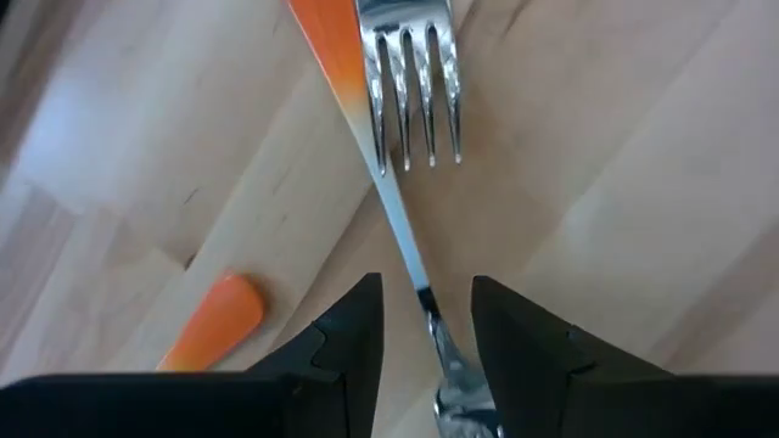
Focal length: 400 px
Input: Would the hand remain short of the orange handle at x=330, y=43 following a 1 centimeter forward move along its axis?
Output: Yes.
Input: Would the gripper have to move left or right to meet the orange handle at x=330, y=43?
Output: left
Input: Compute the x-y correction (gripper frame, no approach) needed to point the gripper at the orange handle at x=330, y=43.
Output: Left by 2.8 cm, then up by 6.5 cm.
